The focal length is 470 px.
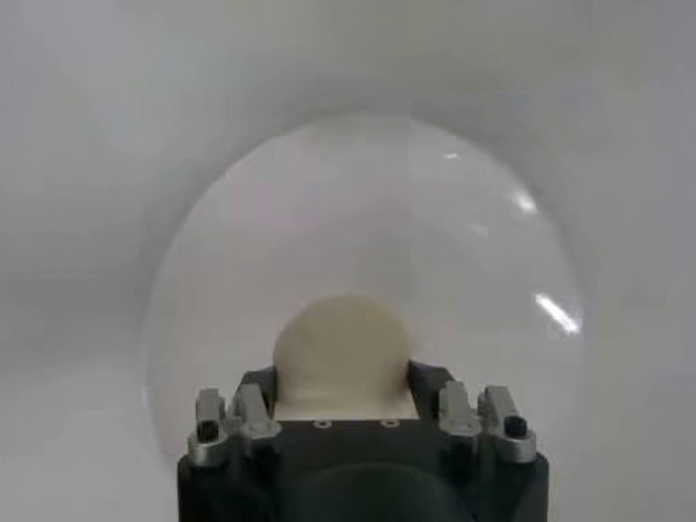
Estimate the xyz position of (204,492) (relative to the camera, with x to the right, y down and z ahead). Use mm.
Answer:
(-41, 66, 130)

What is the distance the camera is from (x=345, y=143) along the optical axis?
1.047ft

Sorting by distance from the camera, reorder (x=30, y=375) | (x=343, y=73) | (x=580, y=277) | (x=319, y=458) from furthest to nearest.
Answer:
(x=580, y=277)
(x=343, y=73)
(x=30, y=375)
(x=319, y=458)

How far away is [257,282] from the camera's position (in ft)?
1.029

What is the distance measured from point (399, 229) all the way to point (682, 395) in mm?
307

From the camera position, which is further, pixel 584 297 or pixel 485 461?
pixel 584 297

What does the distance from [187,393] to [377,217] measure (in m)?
0.175

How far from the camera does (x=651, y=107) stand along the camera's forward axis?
1.353 ft

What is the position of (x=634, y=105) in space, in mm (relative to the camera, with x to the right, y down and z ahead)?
(241, -131, 408)

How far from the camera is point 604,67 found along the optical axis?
399 mm

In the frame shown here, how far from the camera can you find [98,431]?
11.56 inches

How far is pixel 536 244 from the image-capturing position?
0.358m

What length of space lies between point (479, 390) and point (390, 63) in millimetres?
254

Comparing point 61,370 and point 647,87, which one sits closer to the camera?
point 61,370

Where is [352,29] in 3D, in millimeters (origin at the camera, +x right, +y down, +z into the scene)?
(3, -167, 341)

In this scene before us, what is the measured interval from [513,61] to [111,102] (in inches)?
11.78

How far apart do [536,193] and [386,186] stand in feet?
0.432

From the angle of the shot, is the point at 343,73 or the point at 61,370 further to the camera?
the point at 343,73

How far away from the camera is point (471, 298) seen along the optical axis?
359 millimetres

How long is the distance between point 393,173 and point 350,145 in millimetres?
37

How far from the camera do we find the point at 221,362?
0.307 m

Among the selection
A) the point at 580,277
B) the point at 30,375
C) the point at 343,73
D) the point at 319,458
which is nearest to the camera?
the point at 319,458

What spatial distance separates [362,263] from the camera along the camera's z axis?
0.336 metres
